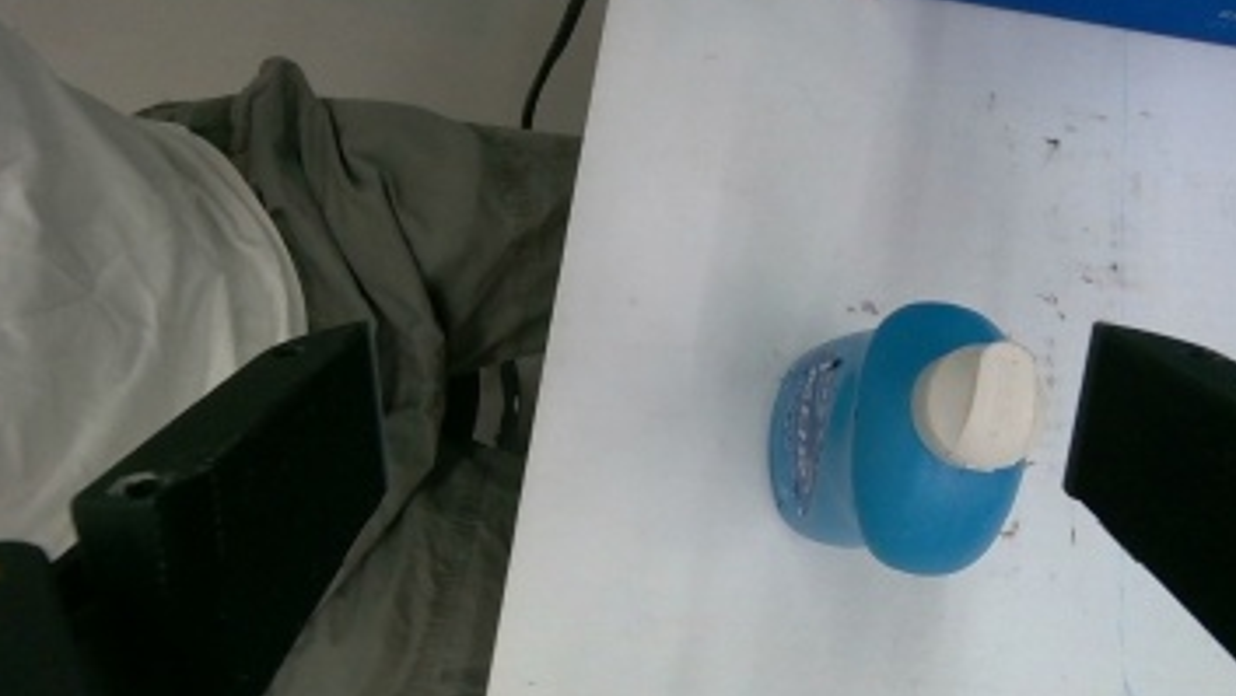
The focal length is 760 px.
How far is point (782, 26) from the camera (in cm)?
43.3
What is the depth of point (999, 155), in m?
0.420
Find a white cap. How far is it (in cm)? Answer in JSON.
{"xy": [978, 386], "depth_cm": 19.4}
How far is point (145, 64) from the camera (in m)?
1.132
